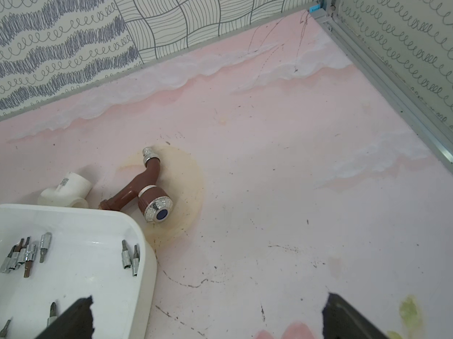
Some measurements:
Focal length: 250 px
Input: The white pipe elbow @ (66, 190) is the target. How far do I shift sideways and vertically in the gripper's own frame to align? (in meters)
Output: 0.188 meters to the left / 0.083 meters down
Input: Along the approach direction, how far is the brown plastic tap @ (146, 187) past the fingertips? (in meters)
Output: about 0.204 meters
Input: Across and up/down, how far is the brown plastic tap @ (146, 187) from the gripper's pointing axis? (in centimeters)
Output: 7.7 centimeters to the left / 7.0 centimeters down
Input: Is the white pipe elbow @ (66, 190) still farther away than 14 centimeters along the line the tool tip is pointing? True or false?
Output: true
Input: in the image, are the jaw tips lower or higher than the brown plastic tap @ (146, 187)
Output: lower
